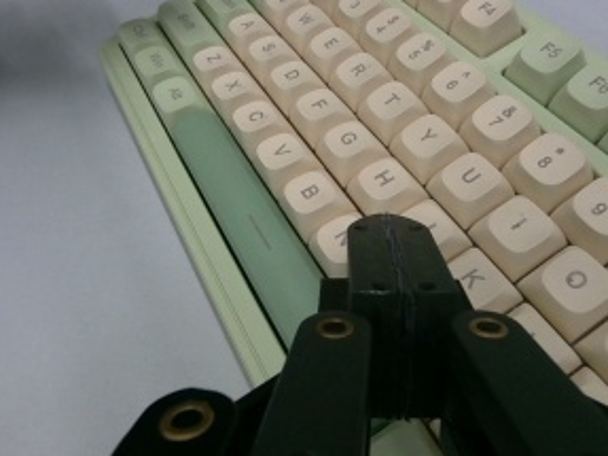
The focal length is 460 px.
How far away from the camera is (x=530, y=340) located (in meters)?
0.06

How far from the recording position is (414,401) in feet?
0.25

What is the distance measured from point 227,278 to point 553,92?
0.11m

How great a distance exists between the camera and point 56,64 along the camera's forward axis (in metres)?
0.24

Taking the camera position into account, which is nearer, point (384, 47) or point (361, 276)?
point (361, 276)

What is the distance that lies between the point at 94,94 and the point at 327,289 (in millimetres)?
186

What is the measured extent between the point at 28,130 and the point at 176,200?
0.11 meters

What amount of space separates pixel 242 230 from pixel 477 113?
7.5cm

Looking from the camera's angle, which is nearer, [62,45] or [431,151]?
[431,151]

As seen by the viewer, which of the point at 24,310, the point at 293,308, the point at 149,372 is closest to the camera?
the point at 293,308

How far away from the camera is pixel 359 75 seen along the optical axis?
15.1cm

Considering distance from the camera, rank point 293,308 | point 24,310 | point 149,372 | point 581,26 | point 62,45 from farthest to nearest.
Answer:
1. point 62,45
2. point 581,26
3. point 24,310
4. point 149,372
5. point 293,308

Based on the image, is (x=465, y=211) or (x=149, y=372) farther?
(x=149, y=372)

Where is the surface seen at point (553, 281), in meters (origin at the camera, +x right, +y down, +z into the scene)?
(0.058, 0.012, 0.102)

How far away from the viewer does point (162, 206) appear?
178 millimetres

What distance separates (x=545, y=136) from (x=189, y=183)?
0.11 m

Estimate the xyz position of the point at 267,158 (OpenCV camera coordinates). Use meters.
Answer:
(-0.011, -0.021, 0.142)

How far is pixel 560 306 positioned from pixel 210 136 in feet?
0.37

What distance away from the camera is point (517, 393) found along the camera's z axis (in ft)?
0.17

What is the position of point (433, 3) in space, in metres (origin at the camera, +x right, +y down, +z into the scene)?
(0.046, -0.080, 0.159)

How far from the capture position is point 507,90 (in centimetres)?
13.8

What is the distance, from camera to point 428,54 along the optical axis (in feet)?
0.47

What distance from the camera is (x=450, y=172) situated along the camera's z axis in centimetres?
12.4
